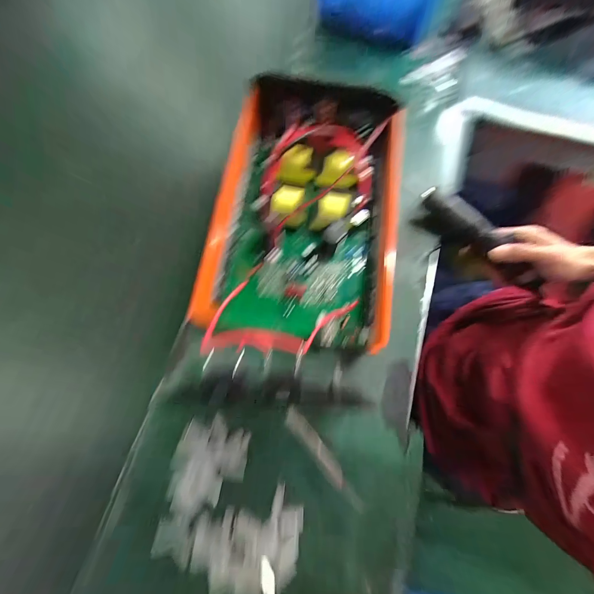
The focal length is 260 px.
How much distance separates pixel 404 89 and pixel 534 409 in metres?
0.484

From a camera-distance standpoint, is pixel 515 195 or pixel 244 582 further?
pixel 515 195

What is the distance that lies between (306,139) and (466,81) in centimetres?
30.2

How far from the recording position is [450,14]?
42.4 cm

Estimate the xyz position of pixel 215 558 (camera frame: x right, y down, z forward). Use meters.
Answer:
(-0.079, 0.254, 0.249)

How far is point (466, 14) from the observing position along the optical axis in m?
0.380

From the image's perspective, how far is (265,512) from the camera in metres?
0.268

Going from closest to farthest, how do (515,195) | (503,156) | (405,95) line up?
(405,95) → (503,156) → (515,195)

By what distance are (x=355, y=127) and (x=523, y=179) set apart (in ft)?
2.192

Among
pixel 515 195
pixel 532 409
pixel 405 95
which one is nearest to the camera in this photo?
pixel 532 409

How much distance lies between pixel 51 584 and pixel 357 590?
3.655 feet

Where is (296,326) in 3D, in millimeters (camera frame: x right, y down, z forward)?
(-1, 35, 302)

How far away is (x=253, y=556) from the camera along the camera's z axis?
9.87 inches

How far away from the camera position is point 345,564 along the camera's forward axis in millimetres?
255

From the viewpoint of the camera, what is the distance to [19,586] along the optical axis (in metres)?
0.740

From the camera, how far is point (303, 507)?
0.882ft

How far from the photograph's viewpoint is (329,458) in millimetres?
278

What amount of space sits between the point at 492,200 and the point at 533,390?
2.101 feet

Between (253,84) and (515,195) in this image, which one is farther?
(515,195)

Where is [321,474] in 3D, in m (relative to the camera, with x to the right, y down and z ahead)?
(0.026, 0.191, 0.276)

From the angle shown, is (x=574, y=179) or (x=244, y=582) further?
(x=574, y=179)

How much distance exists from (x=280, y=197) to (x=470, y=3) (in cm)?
41.3

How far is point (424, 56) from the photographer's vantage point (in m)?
0.414
